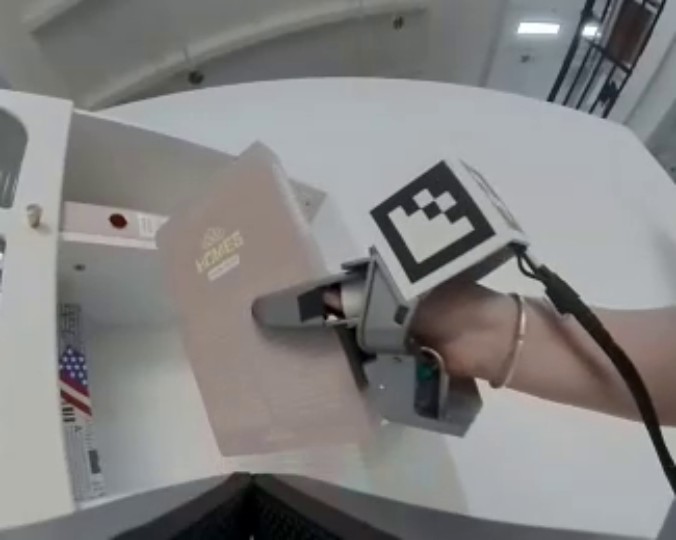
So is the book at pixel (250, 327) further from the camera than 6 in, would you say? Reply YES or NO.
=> YES
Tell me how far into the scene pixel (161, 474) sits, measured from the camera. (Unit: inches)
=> Close to 16.3 in.
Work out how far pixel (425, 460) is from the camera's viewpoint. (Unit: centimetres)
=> 66.6 cm.
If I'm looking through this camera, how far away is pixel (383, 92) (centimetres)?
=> Roughly 165.4 cm.
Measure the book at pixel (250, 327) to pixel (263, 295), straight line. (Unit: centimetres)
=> About 4.0 cm.
